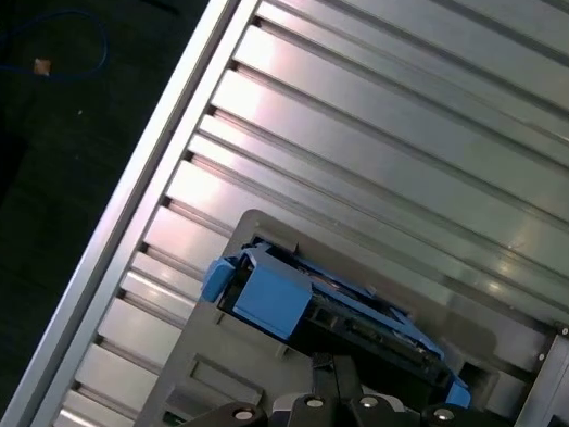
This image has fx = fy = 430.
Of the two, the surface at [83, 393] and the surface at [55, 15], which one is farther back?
The surface at [55, 15] sits farther back.
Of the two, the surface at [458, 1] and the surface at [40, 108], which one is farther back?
The surface at [40, 108] sits farther back.
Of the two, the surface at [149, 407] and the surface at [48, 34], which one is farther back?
The surface at [48, 34] sits farther back.
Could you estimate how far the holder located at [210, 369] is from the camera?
The camera is 321 mm from the holder located at [210, 369].
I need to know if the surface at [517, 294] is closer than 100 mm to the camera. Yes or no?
no
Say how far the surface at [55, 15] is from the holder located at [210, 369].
roughly 1216 mm
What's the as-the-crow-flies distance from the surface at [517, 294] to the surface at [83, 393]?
347 mm
